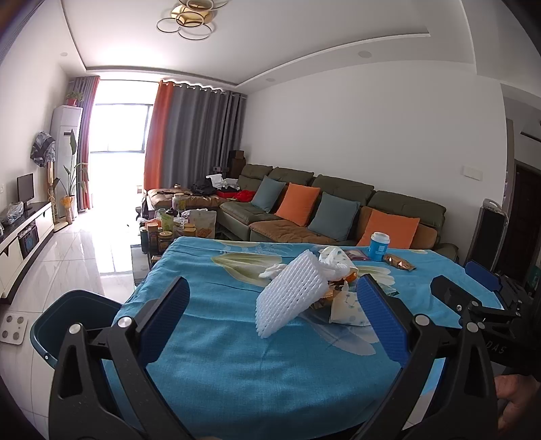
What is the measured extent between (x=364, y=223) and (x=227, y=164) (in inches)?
118.35

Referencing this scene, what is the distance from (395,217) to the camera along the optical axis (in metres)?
1.396

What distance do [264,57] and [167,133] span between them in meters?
2.108

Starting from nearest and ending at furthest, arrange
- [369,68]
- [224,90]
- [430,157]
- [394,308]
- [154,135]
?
1. [394,308]
2. [430,157]
3. [369,68]
4. [154,135]
5. [224,90]

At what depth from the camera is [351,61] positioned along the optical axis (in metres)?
1.799

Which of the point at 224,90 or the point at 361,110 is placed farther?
the point at 224,90

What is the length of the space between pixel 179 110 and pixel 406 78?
3515mm

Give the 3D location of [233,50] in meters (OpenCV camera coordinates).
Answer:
(-0.500, -2.236, 2.044)

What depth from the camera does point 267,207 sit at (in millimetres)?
2431

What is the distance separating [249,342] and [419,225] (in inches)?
61.79

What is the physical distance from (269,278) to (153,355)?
1.133 feet

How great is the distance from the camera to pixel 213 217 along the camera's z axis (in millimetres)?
1259

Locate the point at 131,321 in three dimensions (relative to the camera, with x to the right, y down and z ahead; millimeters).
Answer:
(-55, 40, 61)

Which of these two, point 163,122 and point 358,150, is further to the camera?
point 163,122

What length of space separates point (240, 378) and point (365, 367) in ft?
0.512

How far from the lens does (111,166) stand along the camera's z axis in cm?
286.7

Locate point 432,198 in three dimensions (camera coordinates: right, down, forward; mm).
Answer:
(1432, -189, 1422)

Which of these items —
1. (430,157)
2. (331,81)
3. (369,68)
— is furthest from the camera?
(331,81)

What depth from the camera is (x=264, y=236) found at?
178.6 centimetres

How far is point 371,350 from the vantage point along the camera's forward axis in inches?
8.84

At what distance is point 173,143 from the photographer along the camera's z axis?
3.267 m

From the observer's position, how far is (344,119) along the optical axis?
83.68 inches
